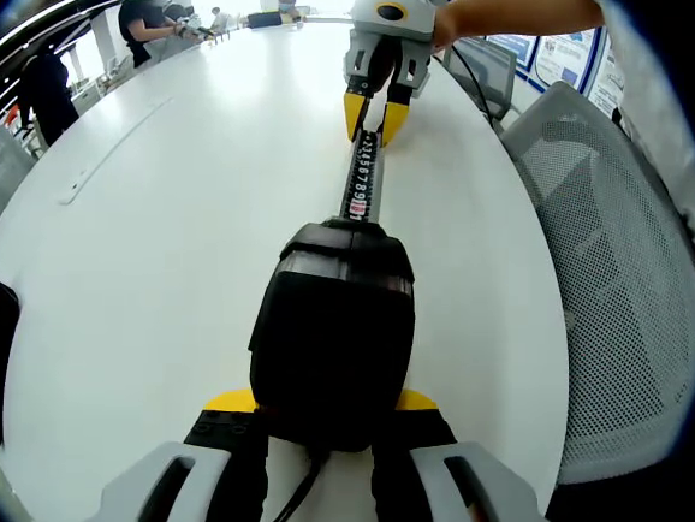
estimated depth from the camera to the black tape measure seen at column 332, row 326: 6 centimetres
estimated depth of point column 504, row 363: 14 centimetres
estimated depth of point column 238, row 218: 18 centimetres
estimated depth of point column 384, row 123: 22 centimetres
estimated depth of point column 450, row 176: 23 centimetres
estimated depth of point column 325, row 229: 8 centimetres
